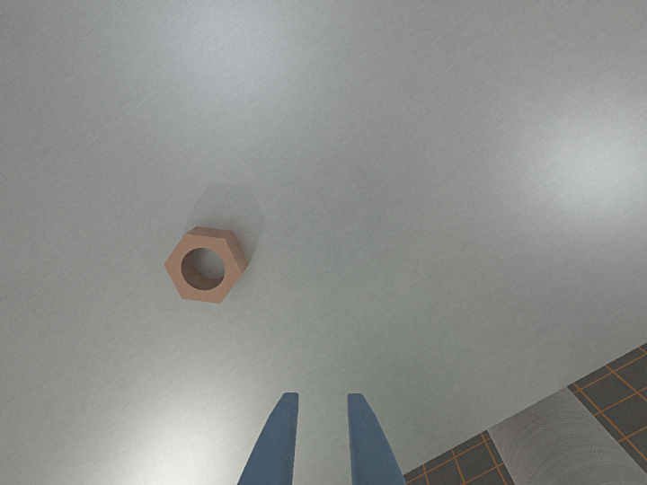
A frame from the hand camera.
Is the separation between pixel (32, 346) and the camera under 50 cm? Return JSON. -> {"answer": true}
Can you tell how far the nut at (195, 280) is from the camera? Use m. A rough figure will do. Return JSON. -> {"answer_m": 0.26}
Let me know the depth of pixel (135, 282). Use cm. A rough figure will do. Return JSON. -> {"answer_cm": 27}
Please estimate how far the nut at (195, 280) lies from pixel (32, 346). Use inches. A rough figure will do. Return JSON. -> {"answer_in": 5}
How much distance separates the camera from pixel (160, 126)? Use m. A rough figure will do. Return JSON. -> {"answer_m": 0.25}
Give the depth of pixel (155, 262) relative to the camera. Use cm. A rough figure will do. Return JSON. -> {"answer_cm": 27}
